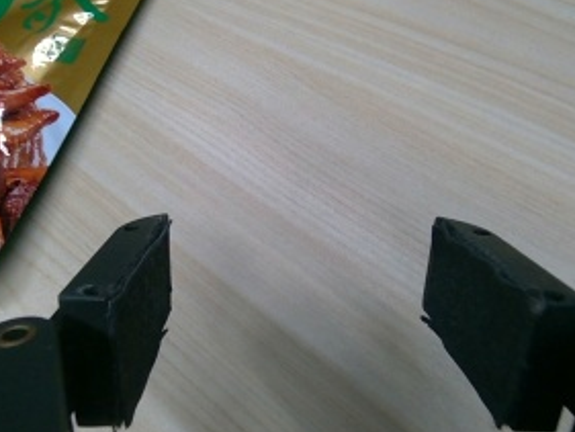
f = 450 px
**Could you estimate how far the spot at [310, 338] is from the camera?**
12.4 cm

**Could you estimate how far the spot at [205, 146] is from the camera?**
15.2 cm

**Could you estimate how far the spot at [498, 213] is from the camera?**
13.8 cm

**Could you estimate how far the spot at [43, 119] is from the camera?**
15.3 cm

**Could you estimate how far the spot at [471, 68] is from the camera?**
16.1 cm

